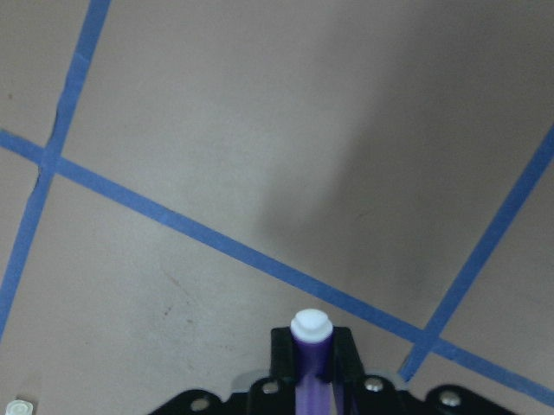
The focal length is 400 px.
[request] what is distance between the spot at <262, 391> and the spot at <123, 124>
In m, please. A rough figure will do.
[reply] 0.17
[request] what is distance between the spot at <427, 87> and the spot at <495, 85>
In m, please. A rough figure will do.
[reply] 0.03
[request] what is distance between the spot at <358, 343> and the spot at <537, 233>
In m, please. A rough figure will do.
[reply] 0.12
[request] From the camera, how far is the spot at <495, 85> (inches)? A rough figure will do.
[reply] 8
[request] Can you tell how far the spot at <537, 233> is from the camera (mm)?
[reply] 220
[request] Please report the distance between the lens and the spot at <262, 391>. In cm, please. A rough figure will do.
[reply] 11
